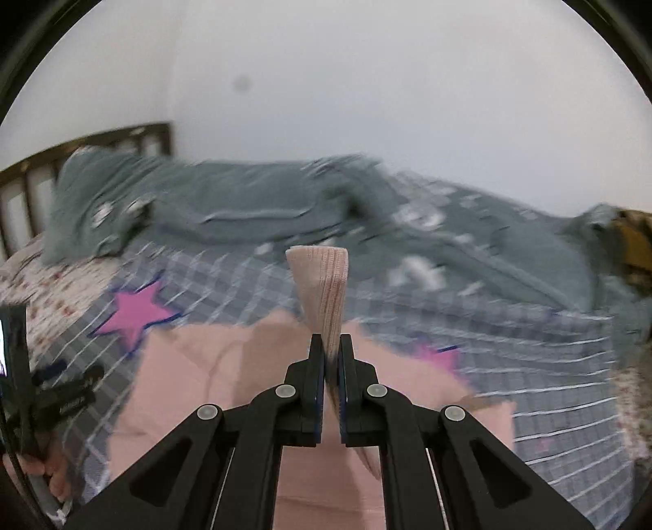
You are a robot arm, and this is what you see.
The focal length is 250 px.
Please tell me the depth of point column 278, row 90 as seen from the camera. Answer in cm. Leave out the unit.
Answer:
64.7
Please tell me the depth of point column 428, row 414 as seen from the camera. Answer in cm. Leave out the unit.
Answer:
7.1
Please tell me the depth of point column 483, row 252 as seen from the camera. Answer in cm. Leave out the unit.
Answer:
37.7
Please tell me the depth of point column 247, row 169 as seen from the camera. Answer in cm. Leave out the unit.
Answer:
54.7
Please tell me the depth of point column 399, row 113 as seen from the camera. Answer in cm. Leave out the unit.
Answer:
59.8
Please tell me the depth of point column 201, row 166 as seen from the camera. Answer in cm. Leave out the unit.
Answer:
56.6
